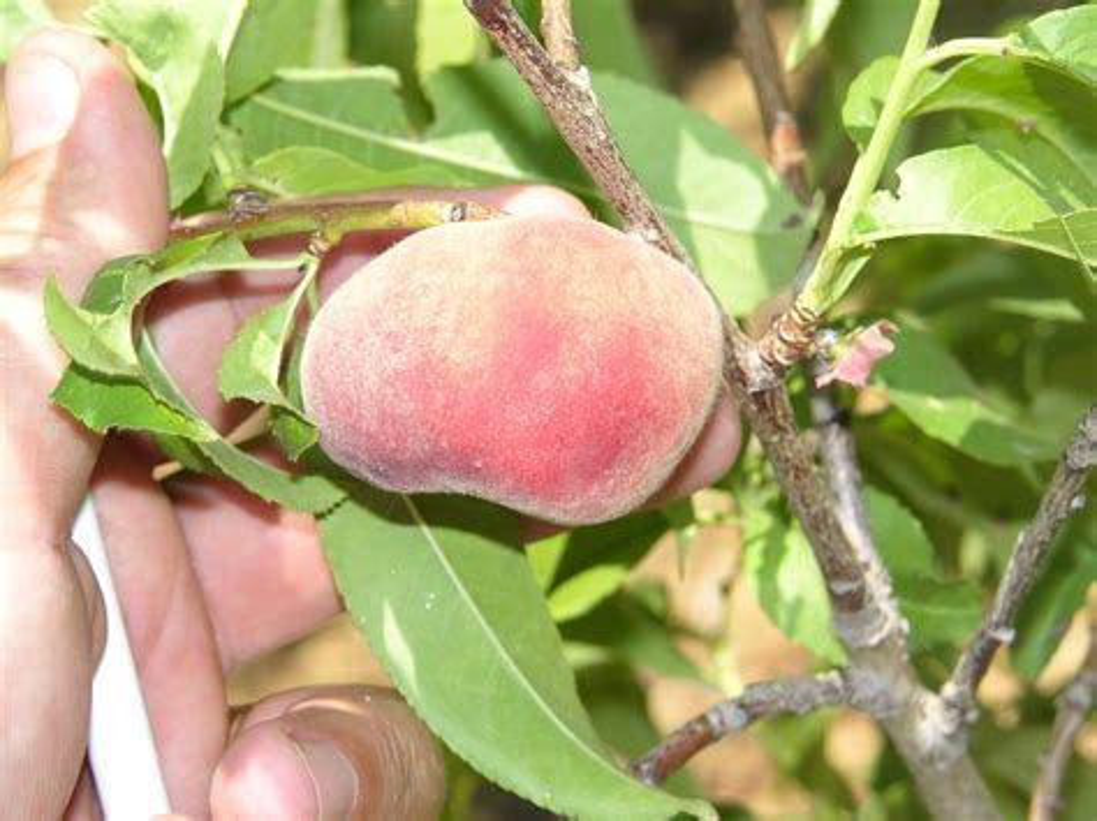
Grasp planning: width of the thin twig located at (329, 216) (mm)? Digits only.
5

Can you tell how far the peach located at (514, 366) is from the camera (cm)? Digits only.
34.6

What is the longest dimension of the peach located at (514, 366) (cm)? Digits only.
5.4

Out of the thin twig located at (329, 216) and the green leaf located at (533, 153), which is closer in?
thin twig

